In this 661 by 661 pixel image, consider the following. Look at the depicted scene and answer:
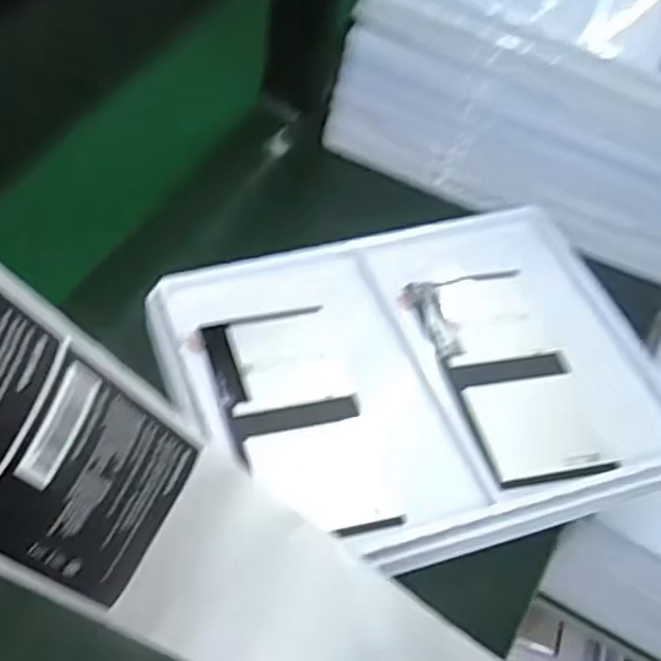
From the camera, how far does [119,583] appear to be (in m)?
0.269

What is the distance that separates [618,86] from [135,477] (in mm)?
481

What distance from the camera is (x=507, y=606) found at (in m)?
0.436

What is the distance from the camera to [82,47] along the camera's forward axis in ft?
2.514

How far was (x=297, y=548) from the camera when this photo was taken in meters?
0.349

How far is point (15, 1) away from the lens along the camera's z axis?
2.567 feet

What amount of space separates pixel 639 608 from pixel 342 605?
0.410 metres

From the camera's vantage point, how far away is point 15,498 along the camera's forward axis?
227 mm

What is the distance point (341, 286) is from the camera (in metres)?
0.553

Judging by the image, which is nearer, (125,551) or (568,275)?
(125,551)

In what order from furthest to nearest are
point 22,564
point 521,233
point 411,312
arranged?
point 521,233
point 411,312
point 22,564

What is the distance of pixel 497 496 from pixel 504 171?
31.0 cm

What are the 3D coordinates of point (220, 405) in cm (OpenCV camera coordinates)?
(-7.3, 5.0, 46.3)

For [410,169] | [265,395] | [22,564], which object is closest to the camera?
[22,564]

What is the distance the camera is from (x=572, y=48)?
600 mm

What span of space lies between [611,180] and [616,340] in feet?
0.447

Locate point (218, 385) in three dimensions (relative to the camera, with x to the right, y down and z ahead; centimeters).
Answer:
(-7.6, 3.9, 47.4)

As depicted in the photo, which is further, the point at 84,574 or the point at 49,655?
the point at 49,655

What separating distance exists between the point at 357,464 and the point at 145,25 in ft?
1.834

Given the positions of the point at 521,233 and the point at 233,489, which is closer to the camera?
the point at 233,489

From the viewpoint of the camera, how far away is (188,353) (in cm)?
48.2

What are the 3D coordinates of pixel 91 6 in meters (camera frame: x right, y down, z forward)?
(-0.255, -0.326, 0.800)

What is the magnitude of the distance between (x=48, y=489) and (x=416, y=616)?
0.793 ft
